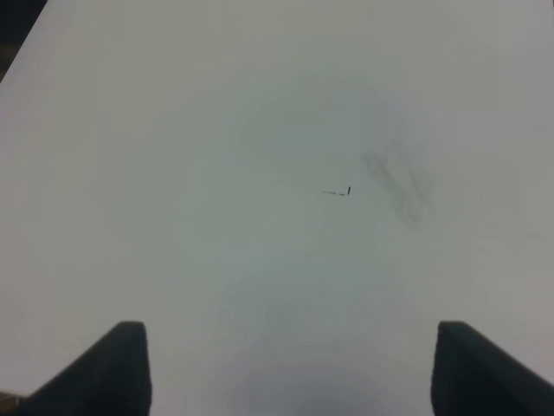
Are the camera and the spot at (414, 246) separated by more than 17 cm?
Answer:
Yes
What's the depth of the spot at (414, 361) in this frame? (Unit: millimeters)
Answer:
Its depth is about 345 mm.
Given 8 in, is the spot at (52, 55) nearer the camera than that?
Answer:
No
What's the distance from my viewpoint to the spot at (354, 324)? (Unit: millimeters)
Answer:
It's 356 mm away.
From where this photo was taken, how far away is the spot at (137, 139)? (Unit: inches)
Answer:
I'd say 16.8 in.
